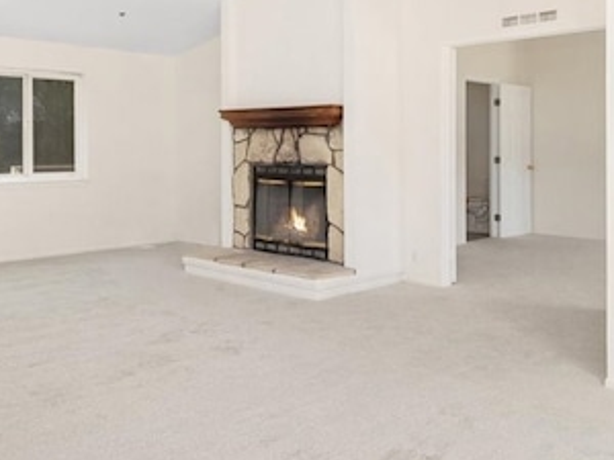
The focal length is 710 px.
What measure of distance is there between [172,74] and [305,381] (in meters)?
6.17

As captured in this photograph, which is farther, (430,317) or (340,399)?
(430,317)

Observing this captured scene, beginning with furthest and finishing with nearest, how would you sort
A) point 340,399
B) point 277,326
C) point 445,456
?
point 277,326 > point 340,399 > point 445,456

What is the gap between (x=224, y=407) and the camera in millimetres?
3365

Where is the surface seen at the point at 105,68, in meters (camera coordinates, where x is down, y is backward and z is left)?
(-1.92, -8.34, 2.38)

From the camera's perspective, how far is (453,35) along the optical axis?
587 cm

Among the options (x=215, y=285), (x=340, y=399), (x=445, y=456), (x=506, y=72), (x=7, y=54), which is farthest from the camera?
(x=506, y=72)

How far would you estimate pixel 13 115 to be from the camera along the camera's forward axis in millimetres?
7823

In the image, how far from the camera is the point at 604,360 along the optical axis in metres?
3.97

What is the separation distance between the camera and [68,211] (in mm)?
8215

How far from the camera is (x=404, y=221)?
641 cm

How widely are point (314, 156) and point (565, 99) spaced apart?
434 cm

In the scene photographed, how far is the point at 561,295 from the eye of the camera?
5.68 meters

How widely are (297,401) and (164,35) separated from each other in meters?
5.79

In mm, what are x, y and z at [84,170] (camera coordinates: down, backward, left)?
(-709, -8333, 2575)

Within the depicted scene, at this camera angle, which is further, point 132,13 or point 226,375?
point 132,13

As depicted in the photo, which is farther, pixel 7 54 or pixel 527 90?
pixel 527 90

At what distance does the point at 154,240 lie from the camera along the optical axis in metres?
9.04

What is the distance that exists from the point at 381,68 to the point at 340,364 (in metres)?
3.09

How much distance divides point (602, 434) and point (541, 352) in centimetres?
118

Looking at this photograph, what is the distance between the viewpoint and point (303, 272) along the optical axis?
19.3 feet

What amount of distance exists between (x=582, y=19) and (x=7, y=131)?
599cm

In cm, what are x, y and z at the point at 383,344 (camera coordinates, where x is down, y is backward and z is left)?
(68, -438, -47)
